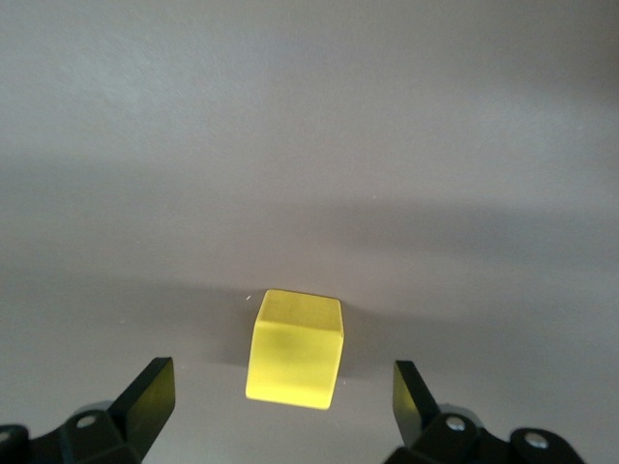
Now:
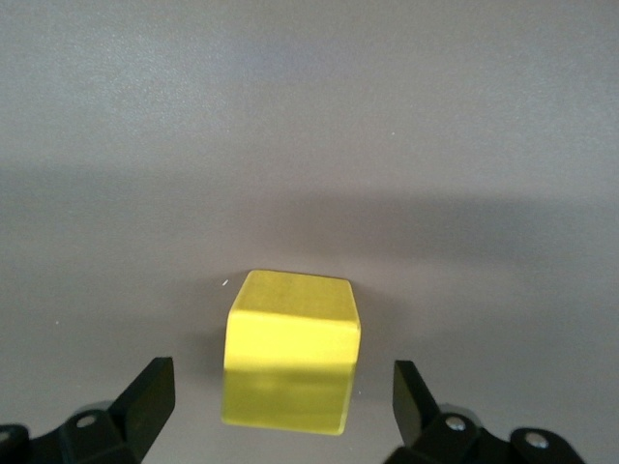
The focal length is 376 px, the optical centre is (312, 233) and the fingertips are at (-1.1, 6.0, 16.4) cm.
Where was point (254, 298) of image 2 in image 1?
[272, 312]
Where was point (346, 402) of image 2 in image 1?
[332, 387]
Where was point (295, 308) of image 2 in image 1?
[300, 321]
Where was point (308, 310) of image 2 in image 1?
[308, 322]
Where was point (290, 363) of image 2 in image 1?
[294, 358]
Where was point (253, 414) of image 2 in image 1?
[267, 392]
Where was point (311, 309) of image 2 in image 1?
[311, 322]
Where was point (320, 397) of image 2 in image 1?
[313, 382]
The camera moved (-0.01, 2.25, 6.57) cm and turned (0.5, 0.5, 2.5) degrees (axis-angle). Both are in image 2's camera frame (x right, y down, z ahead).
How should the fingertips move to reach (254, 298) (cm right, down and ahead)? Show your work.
Same point in image 1: (272, 312)
Lens distortion: small
With the camera's turn undone = (272, 312) rotated by (-0.5, -0.5, -2.5) degrees = (272, 317)
Shift in y = 317 − 298 = 19 px
Pixels from centre = 317 − 233 = 84 px
Depth = (focal length × move down − pixels from centre × move ahead) / shift = (376 × 2.25 − 84 × 6.57) / 19 = (846 − 551.88) / 19 = 294.12 / 19 = 15.5 cm
Right of the camera = (x − centre x) × depth / focal length = (254 − 312) × 15.5 / 376 = -2.4 cm
Down from the camera = (y − centre y) × depth / focal length = (298 − 233) × 15.5 / 376 = 2.7 cm
Offset = (right, down, depth) − fingertips = (-2.4, 2.7, 15.5) − (-1.1, 6.0, 16.4) = (-1.3, -3.3, -0.9) cm
Between the fingers? no
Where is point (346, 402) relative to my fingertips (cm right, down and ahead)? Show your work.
Same point in image 1: (332, 387)
Lens distortion: small
With the camera's turn undone = (332, 387) rotated by (-0.5, -0.5, -2.5) degrees = (336, 390)
Shift in y = 390 − 402 = -12 px
Pixels from centre = 390 − 233 = 157 px
Depth = (focal length × move down − pixels from centre × move ahead) / shift = (376 × 2.25 − 157 × 6.57) / (-12) = (846 − 1031.49) / (-12) = -185.49 / (-12) = 15.5 cm
Right of the camera = (x − centre x) × depth / focal length = (346 − 312) × 15.5 / 376 = 1.4 cm
Down from the camera = (y − centre y) × depth / focal length = (402 − 233) × 15.5 / 376 = 7.0 cm
Offset = (right, down, depth) − fingertips = (1.4, 7.0, 15.5) − (-1.1, 6.0, 16.4) = (2.5, 1.0, -0.9) cm
Between the fingers? maybe
